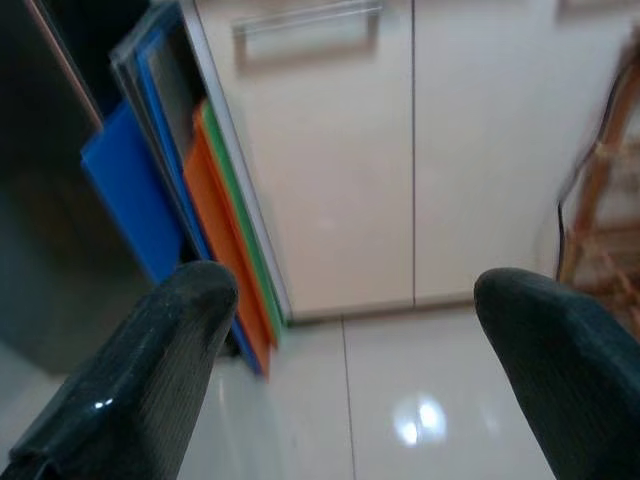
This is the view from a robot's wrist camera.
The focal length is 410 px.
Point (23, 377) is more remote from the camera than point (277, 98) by 36.0 centimetres.
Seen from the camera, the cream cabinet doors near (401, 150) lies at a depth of 65.0 centimetres.
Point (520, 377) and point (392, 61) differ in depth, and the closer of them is point (520, 377).
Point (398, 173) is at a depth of 67.7 centimetres.
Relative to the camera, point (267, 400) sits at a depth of 89.3 centimetres.
